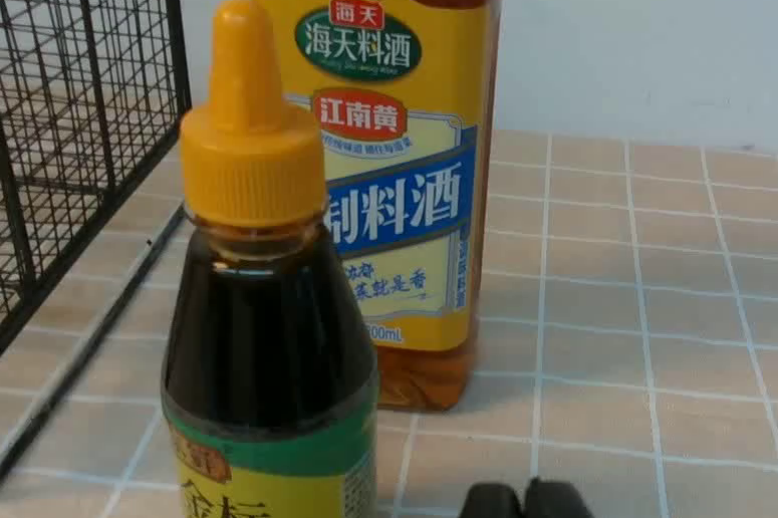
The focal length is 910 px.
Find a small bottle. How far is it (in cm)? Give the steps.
Location: (274, 390)
Endpoints: (172, 320), (363, 317)
Size in pixels = sqrt((363 - 172)^2 + (320 - 317)^2) = 191 px
Real size: about 4.6 cm
Distance from the camera = focal length * real size / size in pixels = 910 * 4.6 / 191 = 21.9 cm
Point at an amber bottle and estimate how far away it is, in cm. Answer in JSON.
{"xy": [394, 167], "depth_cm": 30.1}
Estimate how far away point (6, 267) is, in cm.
42.3
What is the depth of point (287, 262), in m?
0.21
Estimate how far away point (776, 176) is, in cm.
56.7
